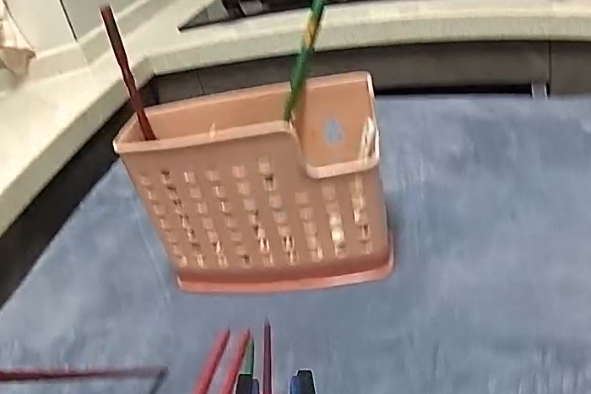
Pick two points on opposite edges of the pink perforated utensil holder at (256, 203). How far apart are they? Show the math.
True size ~ 16.3 cm
Opposite edges: (239, 90), (267, 291)
Size in pixels = sqrt((267 - 239)**2 + (291 - 90)**2) = 203 px
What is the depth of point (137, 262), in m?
0.508
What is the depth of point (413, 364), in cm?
34.6
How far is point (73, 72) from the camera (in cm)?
91.0
